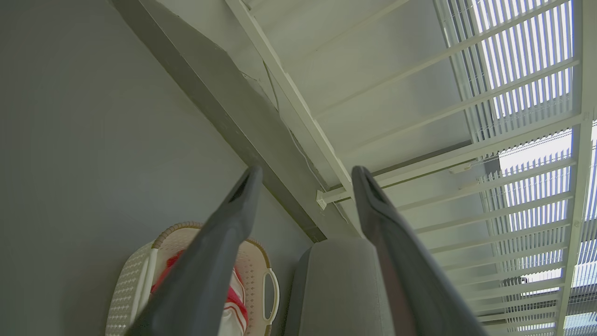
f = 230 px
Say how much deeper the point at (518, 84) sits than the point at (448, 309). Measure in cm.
65.5
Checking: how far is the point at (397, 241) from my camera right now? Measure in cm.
6.6
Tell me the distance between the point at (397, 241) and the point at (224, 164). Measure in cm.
72.0
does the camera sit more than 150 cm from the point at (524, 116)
Nope
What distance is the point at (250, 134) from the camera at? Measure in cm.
79.0
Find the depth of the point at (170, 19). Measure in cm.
64.5
